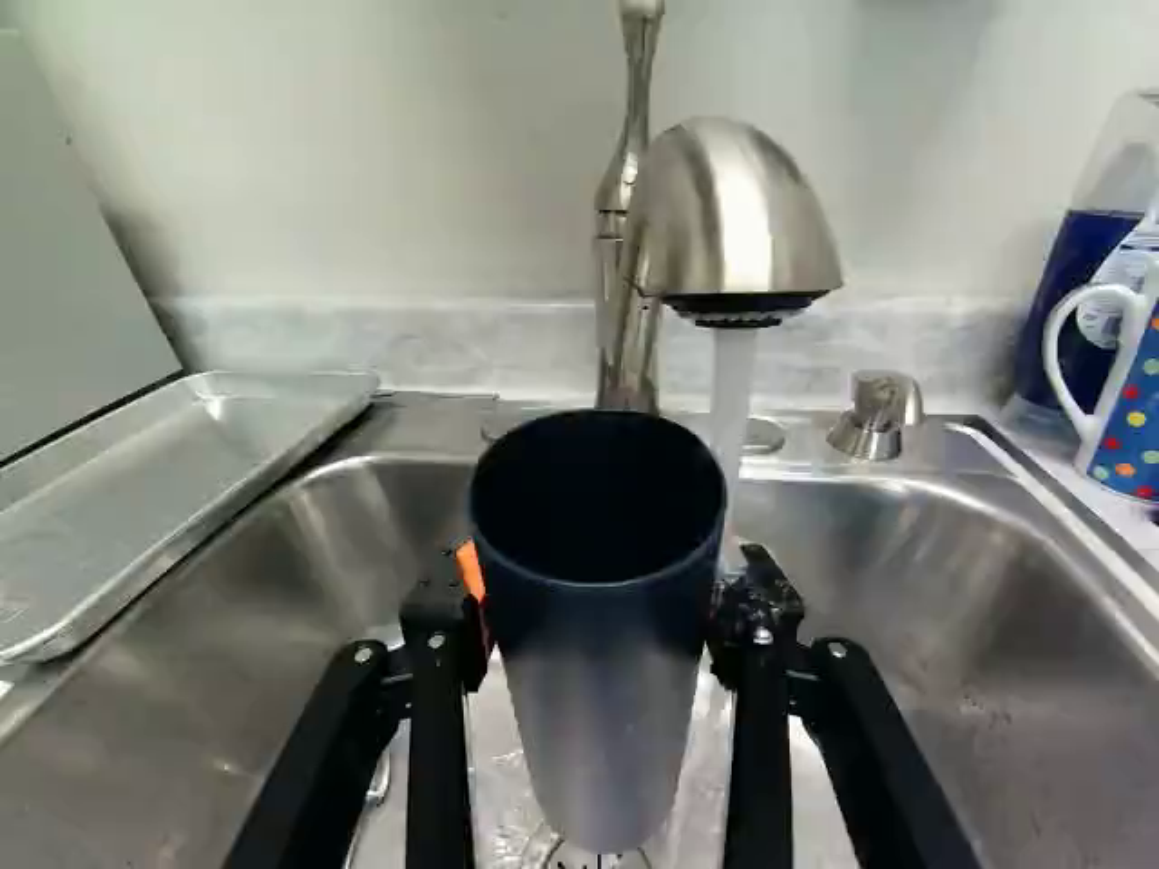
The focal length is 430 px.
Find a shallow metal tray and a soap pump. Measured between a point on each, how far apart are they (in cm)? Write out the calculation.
Shallow metal tray: at (180, 480), depth ≈ 34.9 cm
Soap pump: at (877, 413), depth ≈ 32.5 cm
Offset in the image plane ≈ 55.8 cm
Depth offset = 34.9 − 32.5 = 2.4 cm
Straight-line distance = √(offset in the image plane² + depth offset²) = √(55.8² + 2.4²) = 55.9 cm
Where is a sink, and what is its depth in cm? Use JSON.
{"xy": [940, 578], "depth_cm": 30.4}
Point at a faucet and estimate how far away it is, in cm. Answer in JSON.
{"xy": [739, 218], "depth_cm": 11.2}
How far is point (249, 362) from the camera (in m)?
0.481
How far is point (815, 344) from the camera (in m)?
0.396
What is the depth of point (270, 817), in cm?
8.1
